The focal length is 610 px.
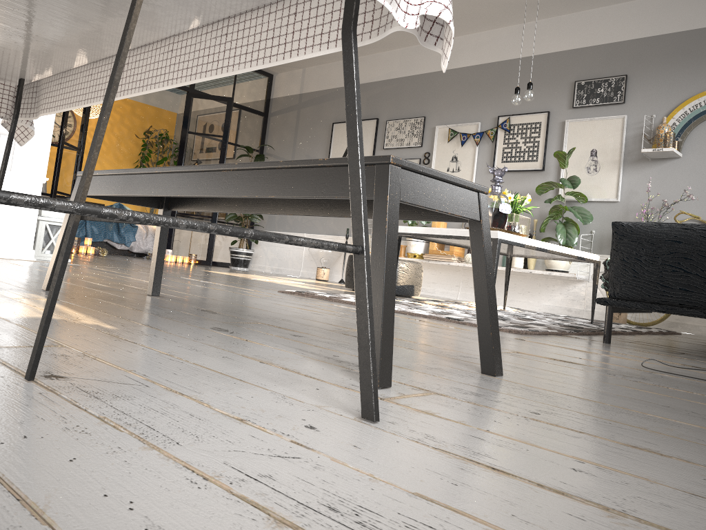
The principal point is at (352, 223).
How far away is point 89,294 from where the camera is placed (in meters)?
2.34

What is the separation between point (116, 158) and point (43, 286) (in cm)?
867

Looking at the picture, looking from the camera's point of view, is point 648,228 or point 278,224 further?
point 278,224

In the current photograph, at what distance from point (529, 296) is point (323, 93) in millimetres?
4151

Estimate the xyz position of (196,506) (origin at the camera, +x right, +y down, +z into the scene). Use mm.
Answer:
(-134, 244, 525)

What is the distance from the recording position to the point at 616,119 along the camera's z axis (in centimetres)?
567

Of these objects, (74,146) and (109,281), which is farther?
(74,146)

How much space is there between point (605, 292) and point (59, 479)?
16.6 feet

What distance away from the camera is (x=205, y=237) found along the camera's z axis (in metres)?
8.19

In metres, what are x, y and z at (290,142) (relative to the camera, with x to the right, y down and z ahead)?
(-0.91, -1.17, 8.87)

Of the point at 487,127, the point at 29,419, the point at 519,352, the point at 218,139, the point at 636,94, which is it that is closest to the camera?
the point at 29,419

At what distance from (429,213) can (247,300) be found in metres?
1.57

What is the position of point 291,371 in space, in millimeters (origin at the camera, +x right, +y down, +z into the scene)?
(-122, 297, 1223)

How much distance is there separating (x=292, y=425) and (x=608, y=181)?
5446 mm

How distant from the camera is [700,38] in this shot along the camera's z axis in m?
5.29

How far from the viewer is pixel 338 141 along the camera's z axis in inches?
321

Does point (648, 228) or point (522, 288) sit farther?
point (522, 288)

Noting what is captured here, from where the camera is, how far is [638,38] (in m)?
5.65

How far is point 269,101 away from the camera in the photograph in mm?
9325

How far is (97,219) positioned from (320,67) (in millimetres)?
8119

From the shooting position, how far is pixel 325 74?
28.0ft

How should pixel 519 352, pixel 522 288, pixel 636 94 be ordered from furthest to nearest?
pixel 522 288, pixel 636 94, pixel 519 352

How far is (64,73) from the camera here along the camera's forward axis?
2.01m
